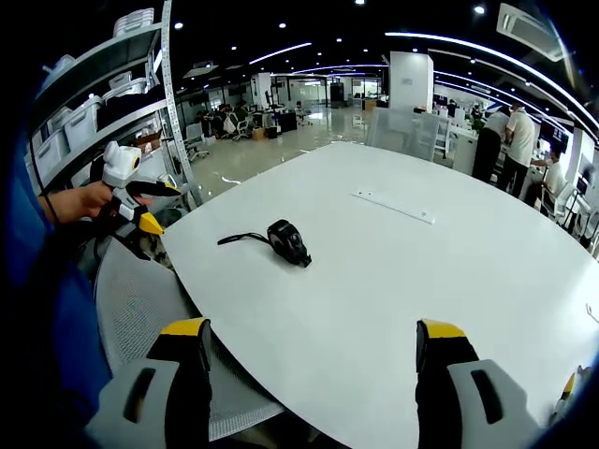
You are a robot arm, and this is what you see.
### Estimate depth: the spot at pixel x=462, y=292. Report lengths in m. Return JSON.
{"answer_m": 0.325}

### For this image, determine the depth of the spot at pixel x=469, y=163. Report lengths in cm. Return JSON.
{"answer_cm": 205.0}

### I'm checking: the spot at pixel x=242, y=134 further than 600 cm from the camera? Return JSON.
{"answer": false}

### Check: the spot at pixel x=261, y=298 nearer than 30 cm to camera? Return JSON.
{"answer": false}

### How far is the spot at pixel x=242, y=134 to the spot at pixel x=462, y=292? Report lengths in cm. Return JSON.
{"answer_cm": 531.0}

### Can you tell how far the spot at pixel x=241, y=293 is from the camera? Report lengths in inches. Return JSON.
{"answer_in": 15.3}

